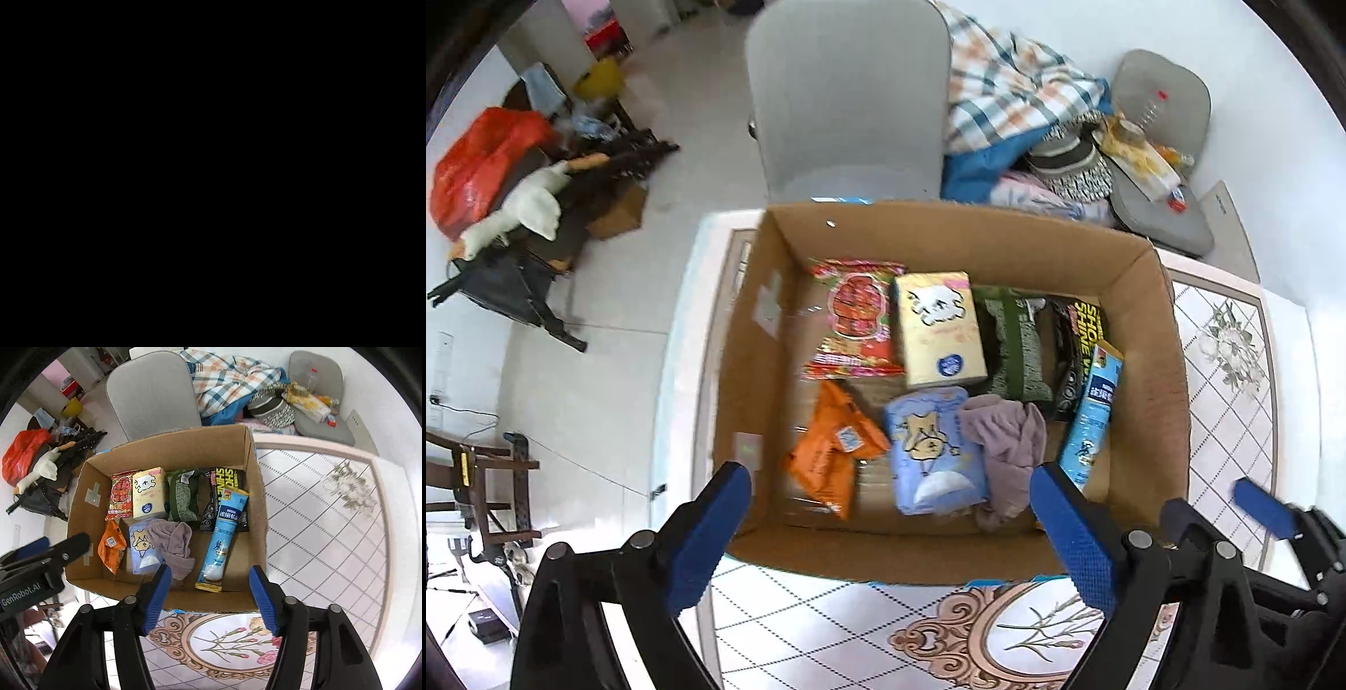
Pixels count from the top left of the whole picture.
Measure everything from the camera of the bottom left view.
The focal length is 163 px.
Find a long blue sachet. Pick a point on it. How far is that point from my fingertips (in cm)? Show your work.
Where the fingertips would meet: pixel (210, 571), depth: about 12.9 cm
Long blue sachet: pixel (224, 537), depth: about 25.0 cm
Forward = object depth - fingertip depth = 25.0 - 12.9 = 12.1 cm
Right of the fingertips: about 2.2 cm
Down from the fingertips: about -2.0 cm
Total distance = sqrt(forward^2 + right^2 + down^2) = sqrt(12.1^2 + 2.2^2 + (-2.0)^2) = 12.5 cm
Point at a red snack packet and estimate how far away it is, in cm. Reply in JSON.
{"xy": [120, 494], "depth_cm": 30.5}
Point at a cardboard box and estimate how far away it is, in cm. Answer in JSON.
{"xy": [258, 510], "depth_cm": 20.6}
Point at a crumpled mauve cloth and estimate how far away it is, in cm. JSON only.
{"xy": [176, 547], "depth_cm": 24.7}
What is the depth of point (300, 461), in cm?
30.0
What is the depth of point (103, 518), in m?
0.326
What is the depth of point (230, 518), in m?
0.251
